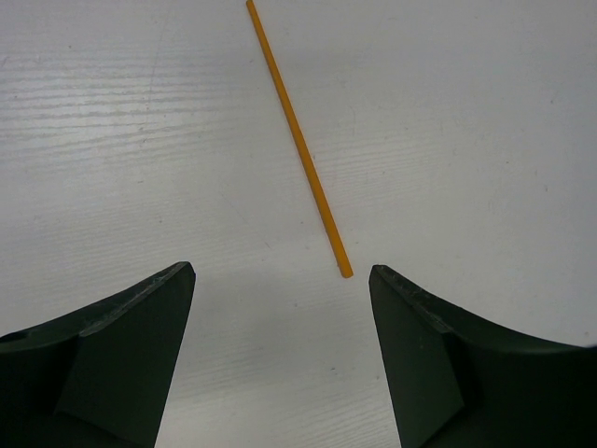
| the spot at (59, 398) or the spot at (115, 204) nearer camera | the spot at (59, 398) |
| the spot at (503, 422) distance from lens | 0.060 meters |
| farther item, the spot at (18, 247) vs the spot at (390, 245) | the spot at (390, 245) |
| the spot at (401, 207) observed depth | 0.258 meters |
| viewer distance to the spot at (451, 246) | 0.269 meters |
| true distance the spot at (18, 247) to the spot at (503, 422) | 0.241 meters |
